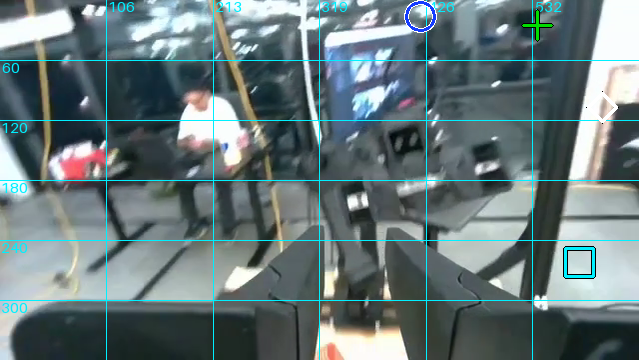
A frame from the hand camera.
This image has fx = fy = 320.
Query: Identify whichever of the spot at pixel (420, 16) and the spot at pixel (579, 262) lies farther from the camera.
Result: The spot at pixel (420, 16)
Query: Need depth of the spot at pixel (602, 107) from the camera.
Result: 2.55 m
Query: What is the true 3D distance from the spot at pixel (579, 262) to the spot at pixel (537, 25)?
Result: 1.90 m
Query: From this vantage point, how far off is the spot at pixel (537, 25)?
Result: 2.61 m
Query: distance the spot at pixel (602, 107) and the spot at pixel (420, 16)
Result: 1.62 m
